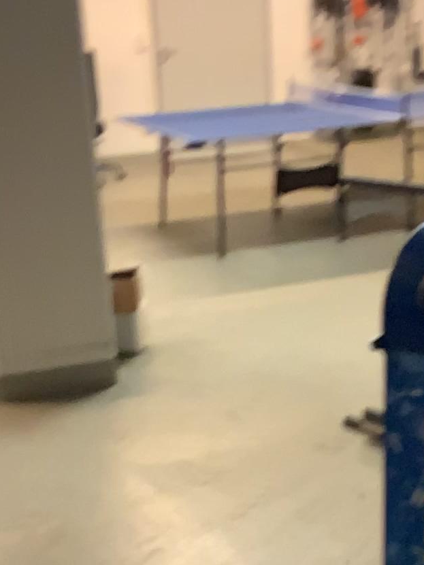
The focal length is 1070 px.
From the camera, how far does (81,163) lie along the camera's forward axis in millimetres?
4328

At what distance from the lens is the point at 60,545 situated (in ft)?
10.6

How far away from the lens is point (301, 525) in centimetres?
326

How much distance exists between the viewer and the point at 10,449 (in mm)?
3991

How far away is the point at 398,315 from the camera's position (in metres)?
2.17

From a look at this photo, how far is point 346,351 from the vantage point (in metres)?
4.90
